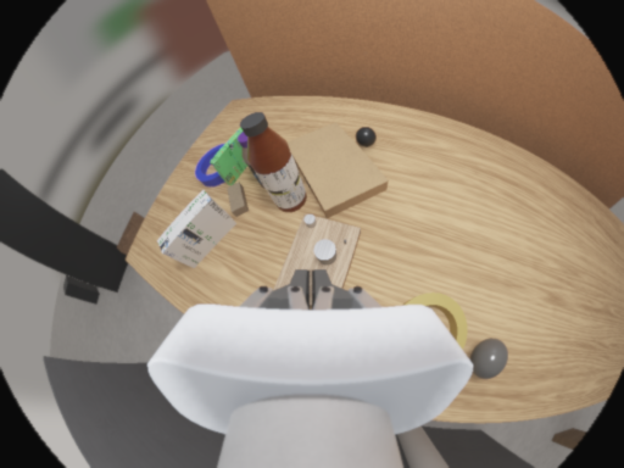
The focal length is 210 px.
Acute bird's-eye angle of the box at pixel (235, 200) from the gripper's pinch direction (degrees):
68°
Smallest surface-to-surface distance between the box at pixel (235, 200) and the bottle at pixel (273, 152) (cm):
5 cm
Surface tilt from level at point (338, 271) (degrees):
2°
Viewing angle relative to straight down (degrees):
26°
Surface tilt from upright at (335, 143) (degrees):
90°
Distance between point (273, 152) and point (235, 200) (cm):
15 cm
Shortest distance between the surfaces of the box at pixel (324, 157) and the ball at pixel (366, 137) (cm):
1 cm
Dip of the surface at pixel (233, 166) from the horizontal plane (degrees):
90°
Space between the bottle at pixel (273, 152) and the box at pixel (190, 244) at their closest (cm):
8 cm
